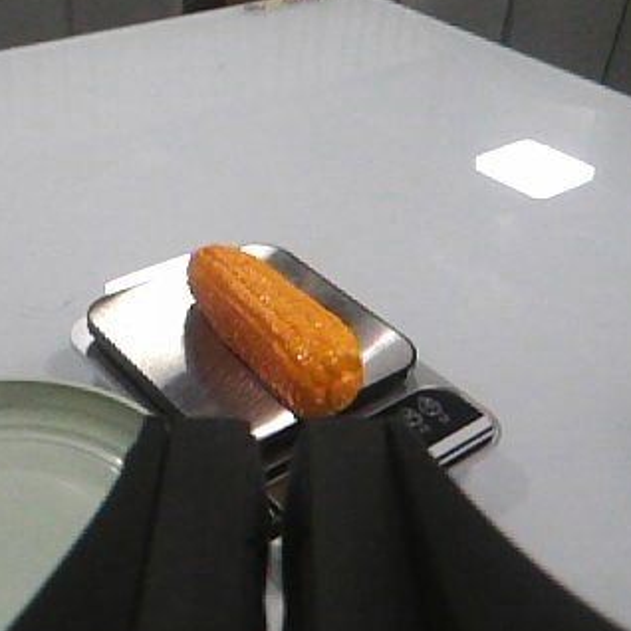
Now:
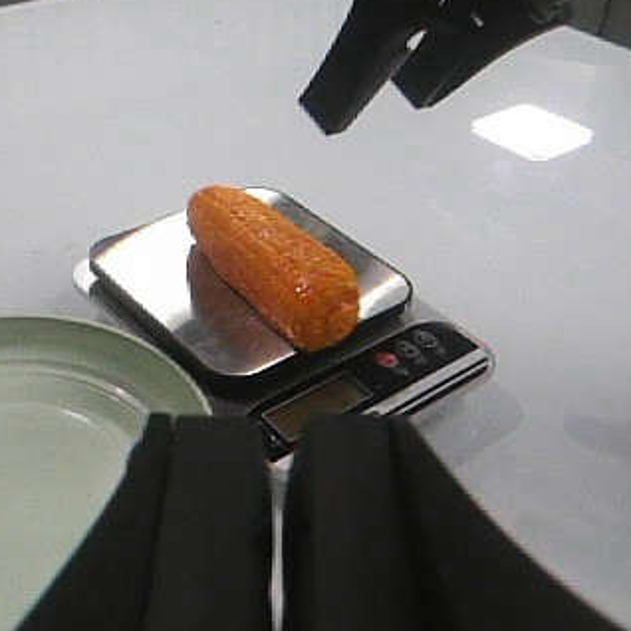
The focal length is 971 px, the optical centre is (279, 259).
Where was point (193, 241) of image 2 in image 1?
[193, 300]
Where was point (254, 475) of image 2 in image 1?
on the gripper
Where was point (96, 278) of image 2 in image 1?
[93, 339]
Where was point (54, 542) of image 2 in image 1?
hidden
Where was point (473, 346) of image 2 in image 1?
[477, 414]
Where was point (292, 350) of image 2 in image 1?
[293, 418]
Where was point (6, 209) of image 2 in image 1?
[5, 262]
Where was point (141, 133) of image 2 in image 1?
[143, 183]
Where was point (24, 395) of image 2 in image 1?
[18, 463]
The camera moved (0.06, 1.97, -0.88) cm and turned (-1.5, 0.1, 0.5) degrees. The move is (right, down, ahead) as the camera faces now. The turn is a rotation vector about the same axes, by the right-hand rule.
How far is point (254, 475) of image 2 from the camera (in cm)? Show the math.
In image 1: it moves with the camera, so can't triangulate
Estimated depth ≈ 9.9 cm
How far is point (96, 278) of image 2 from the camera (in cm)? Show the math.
In image 1: (93, 339)
Lens distortion: small
With the camera's turn undone = (93, 339) rotated by (1.5, -0.1, -0.5) degrees = (92, 315)
Parallax in y = 315 - 278 = 37 px
Pixels from centre = 315 - 259 = 56 px
Depth = (focal length · move down - pixels from centre · move ahead) / parallax = (971 · 1.97 - 56 · (-0.88)) / 37 = (1912.87 - (-49.28)) / 37 = 1962.15 / 37 = 53.0 cm
